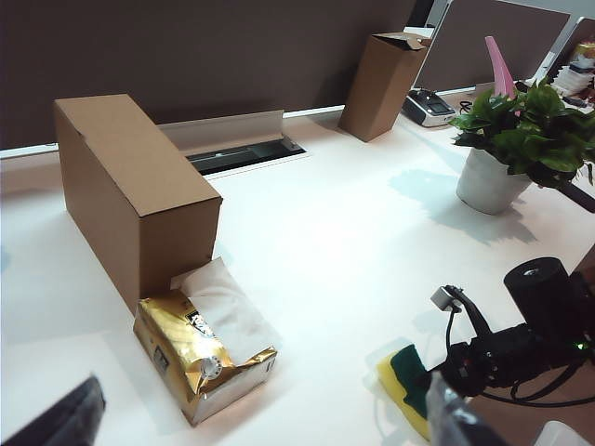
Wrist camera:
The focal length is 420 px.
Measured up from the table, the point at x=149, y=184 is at 17.4 centimeters.
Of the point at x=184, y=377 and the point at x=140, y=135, the point at x=140, y=135 is higher.
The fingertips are 36.0 centimeters off the table.
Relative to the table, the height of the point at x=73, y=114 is 17.4 centimeters.
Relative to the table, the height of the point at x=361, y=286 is 0.0 centimeters.
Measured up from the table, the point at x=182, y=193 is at 17.5 centimeters.
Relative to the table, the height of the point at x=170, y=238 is 13.3 centimeters.
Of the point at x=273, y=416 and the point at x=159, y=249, the point at x=273, y=416 is lower.
